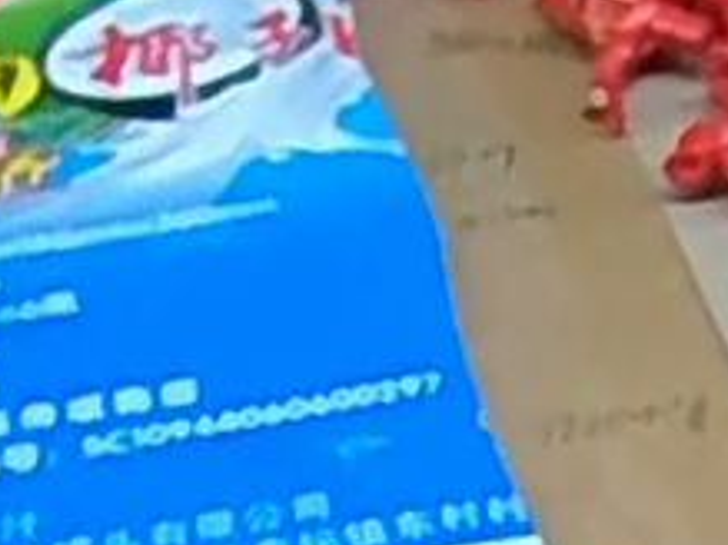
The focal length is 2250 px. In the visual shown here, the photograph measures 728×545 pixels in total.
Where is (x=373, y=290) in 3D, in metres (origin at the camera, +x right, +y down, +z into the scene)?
(0.002, 0.003, 0.384)

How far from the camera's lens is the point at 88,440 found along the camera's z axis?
0.36 metres

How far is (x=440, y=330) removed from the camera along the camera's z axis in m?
0.38

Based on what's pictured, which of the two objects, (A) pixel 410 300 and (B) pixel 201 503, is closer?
(B) pixel 201 503

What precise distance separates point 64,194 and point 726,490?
135mm

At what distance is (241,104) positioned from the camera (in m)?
0.43

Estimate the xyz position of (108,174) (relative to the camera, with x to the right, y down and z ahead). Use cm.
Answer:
(-4.6, -1.8, 41.4)

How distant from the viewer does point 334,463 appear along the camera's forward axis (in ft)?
1.16

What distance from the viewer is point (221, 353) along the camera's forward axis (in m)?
0.37

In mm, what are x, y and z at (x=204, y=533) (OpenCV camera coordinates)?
(-24, 39, 343)

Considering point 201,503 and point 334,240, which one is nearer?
point 201,503

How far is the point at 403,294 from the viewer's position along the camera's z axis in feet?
1.26

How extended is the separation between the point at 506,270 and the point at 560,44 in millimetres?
70

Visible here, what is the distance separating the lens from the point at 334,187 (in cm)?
40.8

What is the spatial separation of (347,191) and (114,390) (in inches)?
2.46

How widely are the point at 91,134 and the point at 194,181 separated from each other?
1.10 inches

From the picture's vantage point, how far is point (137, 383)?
36.9 cm

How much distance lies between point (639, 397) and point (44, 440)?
3.74 inches

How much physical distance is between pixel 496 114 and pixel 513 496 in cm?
10.6

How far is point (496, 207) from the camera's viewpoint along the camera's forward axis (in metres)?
0.40
